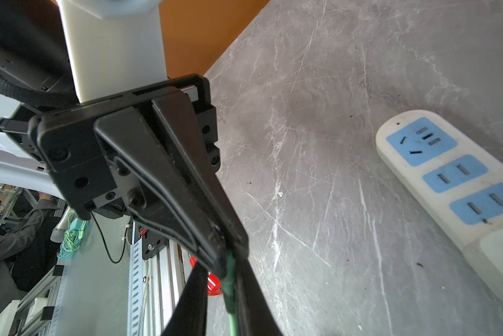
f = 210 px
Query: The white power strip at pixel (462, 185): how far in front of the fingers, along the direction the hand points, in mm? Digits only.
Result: 64
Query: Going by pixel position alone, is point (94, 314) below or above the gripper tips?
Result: Below
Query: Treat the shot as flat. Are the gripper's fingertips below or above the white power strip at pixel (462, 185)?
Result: Below
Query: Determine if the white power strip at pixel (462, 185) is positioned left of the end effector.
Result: No
